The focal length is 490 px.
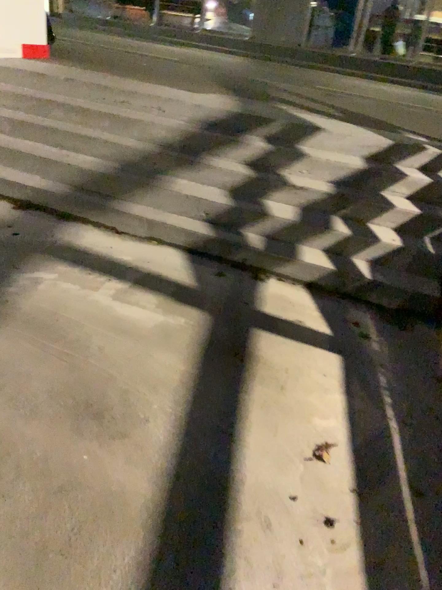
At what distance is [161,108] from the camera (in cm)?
446

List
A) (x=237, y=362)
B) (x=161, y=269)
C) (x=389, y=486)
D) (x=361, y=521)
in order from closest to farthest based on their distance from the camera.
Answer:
1. (x=361, y=521)
2. (x=389, y=486)
3. (x=237, y=362)
4. (x=161, y=269)

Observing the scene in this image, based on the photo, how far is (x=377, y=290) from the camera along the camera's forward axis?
3170mm

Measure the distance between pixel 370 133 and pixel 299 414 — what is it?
2.79 metres

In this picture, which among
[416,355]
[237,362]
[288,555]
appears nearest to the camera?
[288,555]

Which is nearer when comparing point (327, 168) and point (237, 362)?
point (237, 362)

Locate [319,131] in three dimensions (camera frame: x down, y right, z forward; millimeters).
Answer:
(-1303, 829, 4043)

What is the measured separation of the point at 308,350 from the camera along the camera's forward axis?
8.57 ft

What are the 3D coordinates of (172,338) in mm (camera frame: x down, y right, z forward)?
(262, -248, 2543)

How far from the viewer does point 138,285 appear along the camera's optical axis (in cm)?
299

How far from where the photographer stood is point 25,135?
4258mm

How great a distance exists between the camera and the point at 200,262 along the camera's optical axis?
134 inches

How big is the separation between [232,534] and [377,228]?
8.12 ft

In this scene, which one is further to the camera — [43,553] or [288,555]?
[288,555]

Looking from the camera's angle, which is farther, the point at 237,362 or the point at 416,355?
the point at 416,355

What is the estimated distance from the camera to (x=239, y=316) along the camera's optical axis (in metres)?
2.84

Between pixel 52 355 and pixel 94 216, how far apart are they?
1706 mm

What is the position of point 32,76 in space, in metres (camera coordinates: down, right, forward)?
(-2.09, -1.85, 4.80)

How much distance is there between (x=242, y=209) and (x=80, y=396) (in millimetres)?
2048

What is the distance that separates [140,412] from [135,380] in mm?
209

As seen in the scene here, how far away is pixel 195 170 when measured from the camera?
390 centimetres

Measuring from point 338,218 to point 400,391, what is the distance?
4.98 feet

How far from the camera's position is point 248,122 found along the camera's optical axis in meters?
4.16
